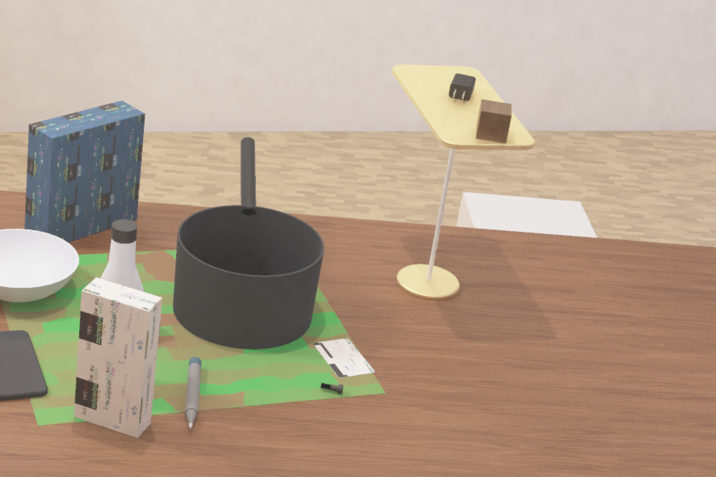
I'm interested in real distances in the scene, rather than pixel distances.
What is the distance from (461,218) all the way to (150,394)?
1.710 metres

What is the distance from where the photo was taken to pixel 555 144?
5.049 meters

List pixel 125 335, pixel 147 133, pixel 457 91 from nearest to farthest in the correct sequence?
pixel 125 335
pixel 457 91
pixel 147 133

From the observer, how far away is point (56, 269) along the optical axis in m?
2.136

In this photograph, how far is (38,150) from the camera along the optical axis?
216.0cm

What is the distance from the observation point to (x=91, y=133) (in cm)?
218.1

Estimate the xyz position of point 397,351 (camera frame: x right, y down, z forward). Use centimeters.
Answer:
(5.4, 15.5, 210.3)

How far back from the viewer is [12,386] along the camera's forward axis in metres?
1.891

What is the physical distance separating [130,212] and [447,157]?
261.3 centimetres

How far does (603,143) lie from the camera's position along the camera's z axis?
16.769 ft

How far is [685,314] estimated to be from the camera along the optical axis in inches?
90.81

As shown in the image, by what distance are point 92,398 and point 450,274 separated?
25.99 inches

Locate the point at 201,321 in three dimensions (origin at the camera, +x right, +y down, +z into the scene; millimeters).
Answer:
(-209, 111, 2050)

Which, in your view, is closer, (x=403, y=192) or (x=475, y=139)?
(x=475, y=139)

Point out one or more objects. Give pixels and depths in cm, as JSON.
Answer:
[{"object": "card", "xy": [343, 358], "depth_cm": 206.6}, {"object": "bolt", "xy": [333, 387], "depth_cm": 198.7}]

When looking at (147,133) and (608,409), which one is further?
(147,133)

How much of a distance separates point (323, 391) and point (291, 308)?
0.129 metres

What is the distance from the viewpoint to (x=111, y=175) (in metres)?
2.246
